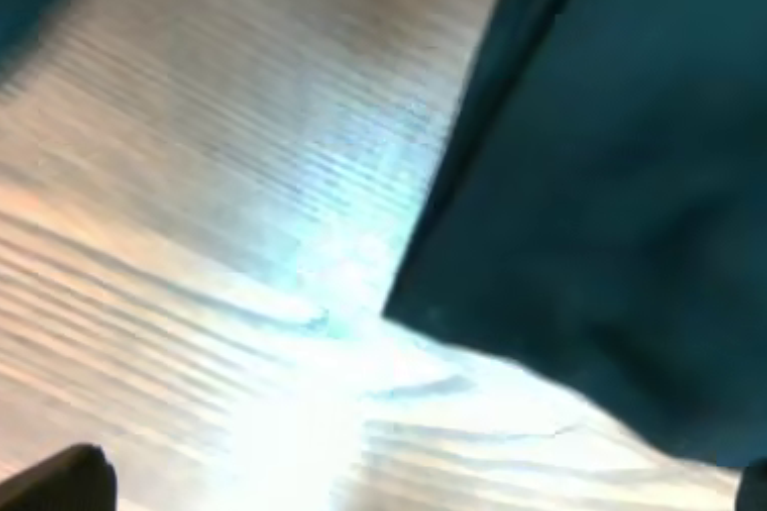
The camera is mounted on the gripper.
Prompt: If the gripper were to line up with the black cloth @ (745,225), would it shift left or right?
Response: Right.

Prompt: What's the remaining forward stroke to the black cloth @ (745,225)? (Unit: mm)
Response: 54 mm.

